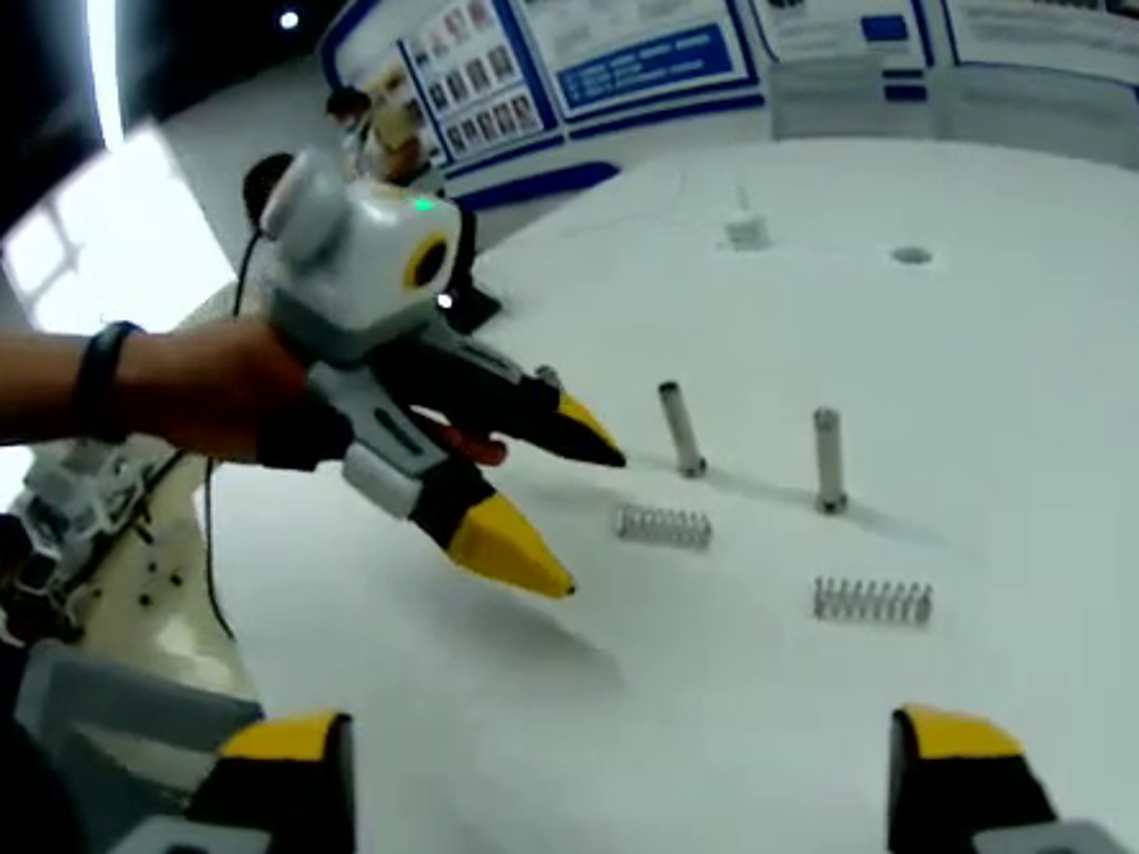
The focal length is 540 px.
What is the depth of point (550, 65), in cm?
222.1
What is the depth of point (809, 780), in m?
0.164
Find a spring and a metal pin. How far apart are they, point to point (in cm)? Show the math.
Spring: at (686, 529), depth ~ 26.8 cm
Metal pin: at (693, 465), depth ~ 29.8 cm
Offset across the image ~ 3.3 cm
Depth offset = 29.8 - 26.8 = 3.0 cm
Straight-line distance = sqrt(offset across the image**2 + depth offset**2) = sqrt(3.3**2 + 3.0**2) = 4.5 cm
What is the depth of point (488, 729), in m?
0.220
